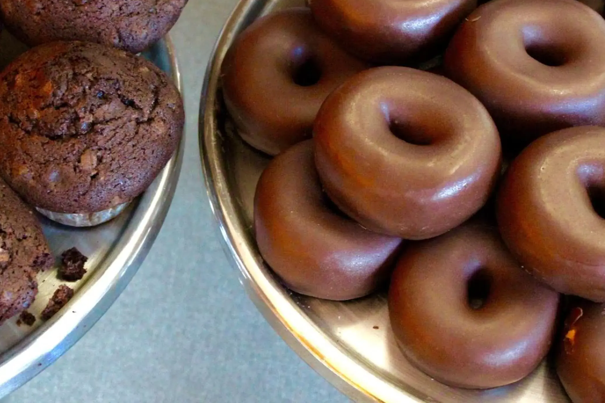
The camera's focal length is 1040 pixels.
What's the range from the camera to the chocolate glazed donut at [405, 152] (meters)? Leave out the unit.
0.361

Depth reading at the muffin in paper cup at [79, 129] (meters)? Leave out the unit.
0.411

What's the 3D distance the muffin in paper cup at [79, 129] to the chocolate glazed donut at [405, 152] (meters)? Leave out the unit.
0.129

how far is pixel [129, 145] from pixel [67, 223] in real life
Report lengths in meters. Leave out the unit.
0.050

Guess how far pixel [94, 14] is from the lens. Report lengths in meters. Leave out the unit.
0.440

So how far away from us is pixel [67, 223] in this picture (meters)? Leave out the unit.
0.440

Where along the depth axis is pixel [12, 108], counting from the camera (meters)? Leave out the unit.
0.420

